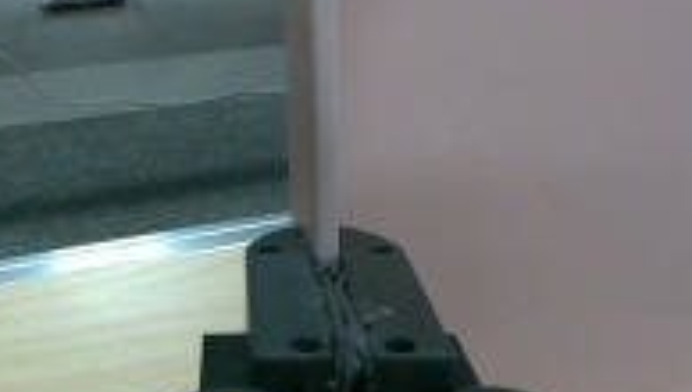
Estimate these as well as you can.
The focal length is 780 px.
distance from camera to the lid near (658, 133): 18.1 cm
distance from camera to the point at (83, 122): 144.6 cm
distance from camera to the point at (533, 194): 17.3 cm
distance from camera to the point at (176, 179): 135.3 cm
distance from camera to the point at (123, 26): 173.0 cm
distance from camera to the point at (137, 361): 34.8 cm
